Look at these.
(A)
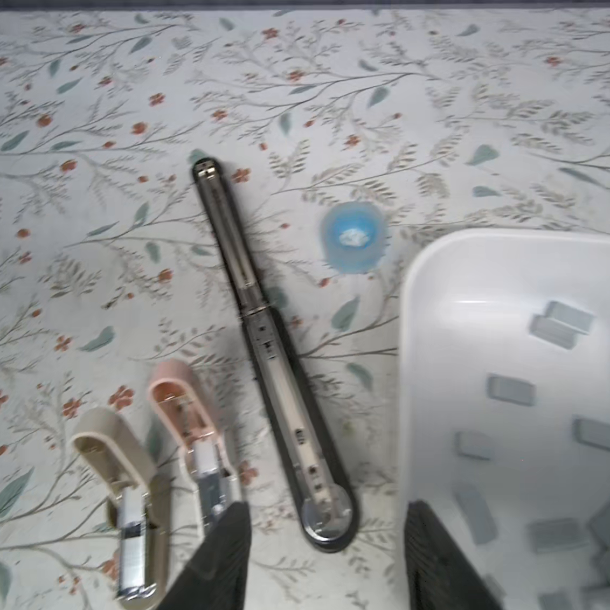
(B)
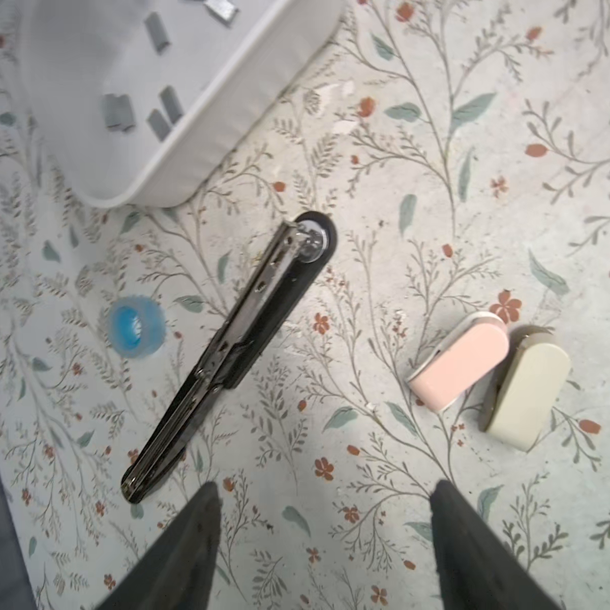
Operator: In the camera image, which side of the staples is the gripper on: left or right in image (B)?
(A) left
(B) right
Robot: B
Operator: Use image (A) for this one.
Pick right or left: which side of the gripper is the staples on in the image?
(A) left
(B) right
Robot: B
